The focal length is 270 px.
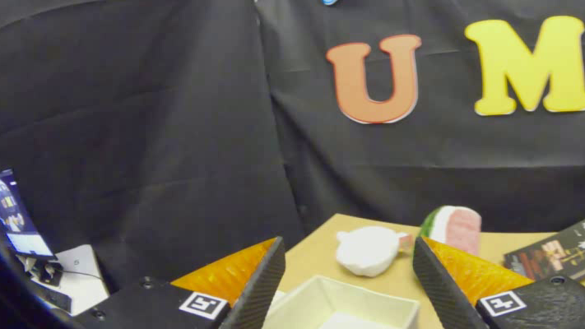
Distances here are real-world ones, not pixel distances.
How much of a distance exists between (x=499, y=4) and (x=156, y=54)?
3.718 ft

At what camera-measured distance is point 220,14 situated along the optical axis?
878 millimetres

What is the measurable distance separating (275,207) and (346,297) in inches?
29.10

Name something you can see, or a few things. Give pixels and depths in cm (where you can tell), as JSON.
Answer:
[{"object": "toy watermelon slice", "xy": [455, 227], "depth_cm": 48.4}, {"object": "lit screen", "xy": [11, 213]}, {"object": "dark book", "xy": [568, 248]}]

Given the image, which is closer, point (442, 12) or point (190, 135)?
point (442, 12)

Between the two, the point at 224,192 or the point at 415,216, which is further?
the point at 224,192

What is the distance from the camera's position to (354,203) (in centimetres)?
98.4

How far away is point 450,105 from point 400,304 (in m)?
0.614

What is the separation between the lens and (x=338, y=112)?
0.896m

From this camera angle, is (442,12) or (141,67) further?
(141,67)

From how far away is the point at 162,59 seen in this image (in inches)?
32.08

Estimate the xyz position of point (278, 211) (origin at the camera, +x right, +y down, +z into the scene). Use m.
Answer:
(-0.067, 0.234, 1.135)

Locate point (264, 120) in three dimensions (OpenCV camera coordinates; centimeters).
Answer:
(-11.6, -19.8, 105.4)

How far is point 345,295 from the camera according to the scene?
40.4cm

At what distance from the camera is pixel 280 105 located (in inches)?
40.56

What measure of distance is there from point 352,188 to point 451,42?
2.181ft

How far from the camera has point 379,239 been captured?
0.567 meters

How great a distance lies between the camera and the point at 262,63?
3.325 feet
